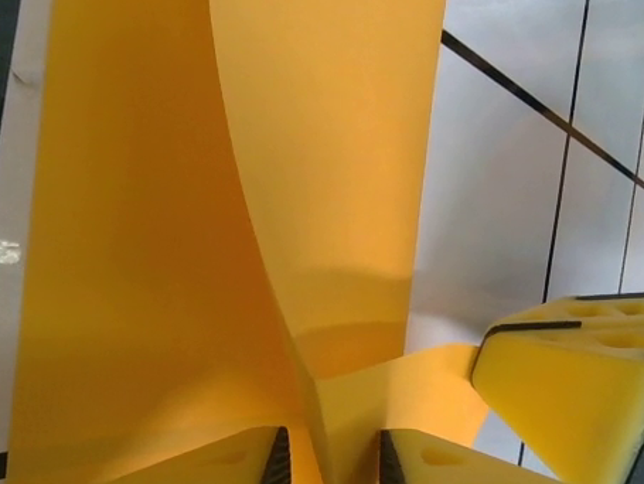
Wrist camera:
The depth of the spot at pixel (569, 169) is 23 centimeters.
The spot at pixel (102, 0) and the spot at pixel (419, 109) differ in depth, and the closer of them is the spot at pixel (102, 0).
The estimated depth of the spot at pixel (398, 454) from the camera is 8 centimeters.
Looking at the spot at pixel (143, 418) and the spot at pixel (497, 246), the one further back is the spot at pixel (497, 246).
